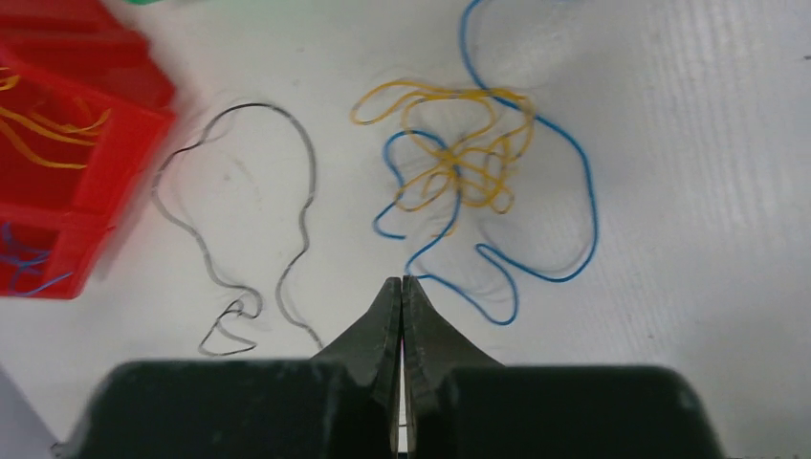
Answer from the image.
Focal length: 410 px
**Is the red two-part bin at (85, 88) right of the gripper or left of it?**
Left for the red two-part bin.

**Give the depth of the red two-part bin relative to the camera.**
8.0 inches, roughly.

